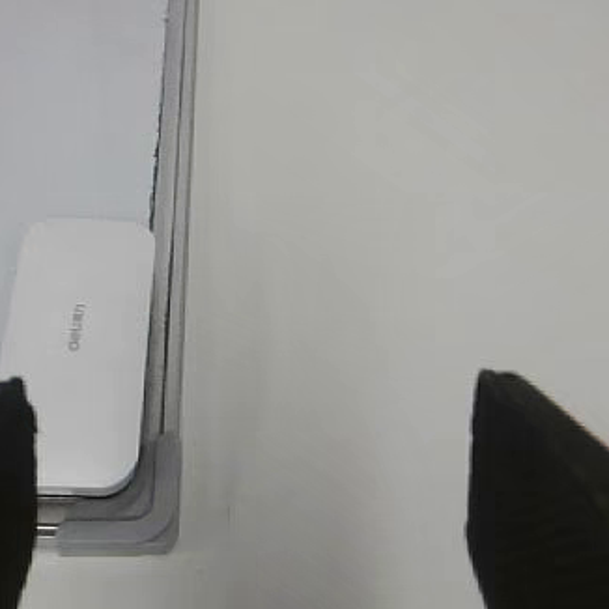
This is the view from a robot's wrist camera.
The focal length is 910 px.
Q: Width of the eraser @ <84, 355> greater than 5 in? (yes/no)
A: no
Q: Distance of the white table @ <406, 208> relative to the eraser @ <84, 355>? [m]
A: 0.20 m
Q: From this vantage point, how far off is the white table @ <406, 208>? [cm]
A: 50 cm
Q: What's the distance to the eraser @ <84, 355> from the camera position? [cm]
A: 39 cm
